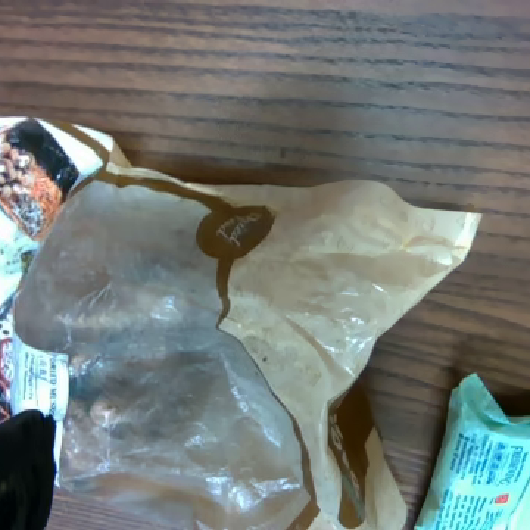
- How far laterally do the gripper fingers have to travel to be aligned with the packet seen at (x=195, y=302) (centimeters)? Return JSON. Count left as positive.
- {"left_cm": 3.3}
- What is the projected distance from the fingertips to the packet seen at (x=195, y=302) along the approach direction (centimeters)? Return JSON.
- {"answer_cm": 5.0}
